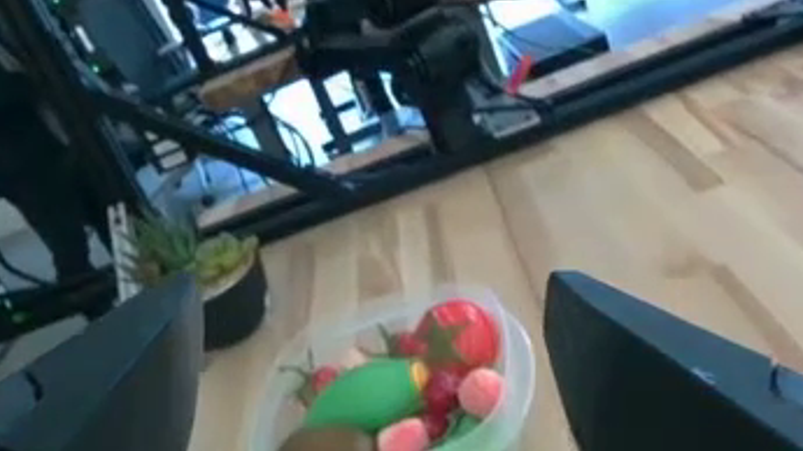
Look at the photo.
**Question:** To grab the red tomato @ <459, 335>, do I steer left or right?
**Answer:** I'm going with right.

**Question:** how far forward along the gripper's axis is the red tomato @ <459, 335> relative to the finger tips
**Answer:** It's 300 mm.

